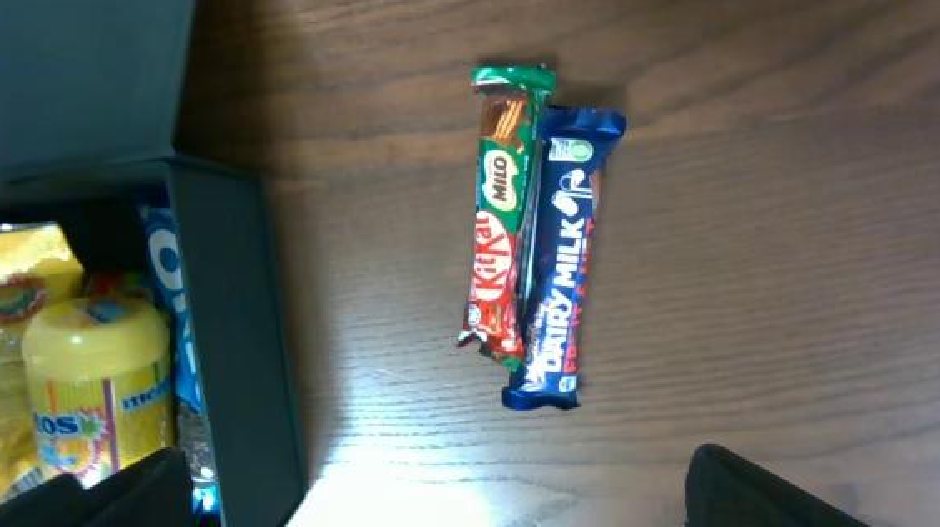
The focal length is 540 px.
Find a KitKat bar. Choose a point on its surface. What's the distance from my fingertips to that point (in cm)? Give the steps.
Where the fingertips would meet: pixel (429, 489), depth ≈ 9.5 cm
KitKat bar: pixel (514, 87), depth ≈ 24.7 cm
Ahead = object depth − fingertip depth = 24.7 − 9.5 = 15.2 cm
Right of the fingertips ≈ 3.9 cm
Down from the fingertips ≈ -12.9 cm
Straight-line distance = √(ahead² + right² + down²) = √(15.2² + 3.9² + (-12.9)²) = 20.3 cm
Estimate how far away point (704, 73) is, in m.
0.252
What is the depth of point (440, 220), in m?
0.278
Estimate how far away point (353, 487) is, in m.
0.302
